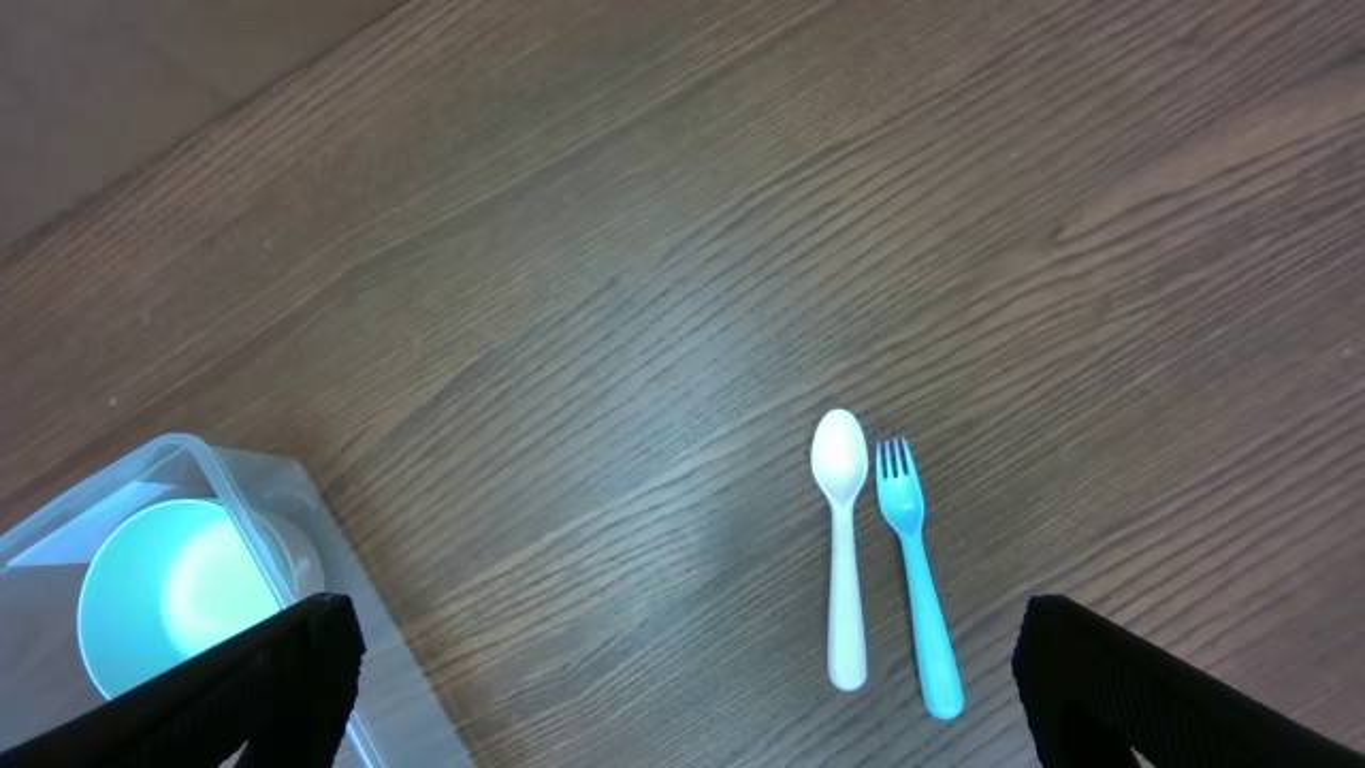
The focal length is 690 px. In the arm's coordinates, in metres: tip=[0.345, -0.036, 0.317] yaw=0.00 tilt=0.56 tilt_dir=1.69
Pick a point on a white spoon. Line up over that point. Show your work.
White spoon: at (841, 446)
Going straight down, the gripper lands at: (720, 505)
Gap right in the picture ≈ 0.071 m
Gap up in the picture ≈ 0.036 m
Picture right, in the arm's axes = (cos(yaw), sin(yaw)) = (cos(0.00), sin(0.00)) = (1.000, 0.000)
Picture up, in the arm's axes = (-sin(yaw), cos(yaw)) = (0.000, 1.000)
Move = gap right * picture right + gap up * picture up = 0.071 * (1.000, 0.000) + 0.036 * (0.000, 1.000) = (0.071, 0.036) m
Target = tip + move = (0.345, -0.036) + (0.071, 0.036) = (0.416, 0.000) m
Distance to move = sqrt(0.071^2 + 0.036^2) = 0.080 m
Lined up before moving (within 0.02 m)? 0.080 >= 0.02, so no
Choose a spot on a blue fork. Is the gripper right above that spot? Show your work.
Blue fork: at (898, 478)
Going straight down, the gripper lands at: (720, 505)
Gap right in the picture ≈ 0.104 m
Gap up in the picture ≈ 0.017 m
Picture right, in the arm's axes = (cos(yaw), sin(yaw)) = (cos(0.00), sin(0.00)) = (1.000, 0.000)
Picture up, in the arm's axes = (-sin(yaw), cos(yaw)) = (0.000, 1.000)
Move = gap right * picture right + gap up * picture up = 0.104 * (1.000, 0.000) + 0.017 * (0.000, 1.000) = (0.104, 0.017) m
Target = tip + move = (0.345, -0.036) + (0.104, 0.017) = (0.449, -0.019) m
Distance to move = sqrt(0.104^2 + 0.017^2) = 0.105 m
Lined up (within 0.02 m)? 0.105 >= 0.02, so no
